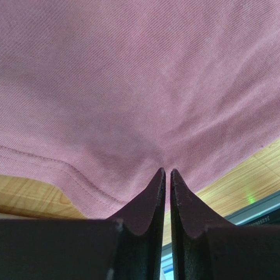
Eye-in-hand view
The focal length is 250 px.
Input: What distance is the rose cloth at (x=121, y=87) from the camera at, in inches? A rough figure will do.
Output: It's about 5 in away.
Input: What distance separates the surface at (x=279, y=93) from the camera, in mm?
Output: It's about 123 mm away.
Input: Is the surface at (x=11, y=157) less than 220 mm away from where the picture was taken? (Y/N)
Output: Y.
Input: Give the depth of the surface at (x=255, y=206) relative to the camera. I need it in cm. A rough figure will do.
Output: I'd say 25 cm.
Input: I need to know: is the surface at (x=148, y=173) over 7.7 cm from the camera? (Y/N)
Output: Y.
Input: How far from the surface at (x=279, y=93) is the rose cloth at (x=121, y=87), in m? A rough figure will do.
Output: About 0.08 m.
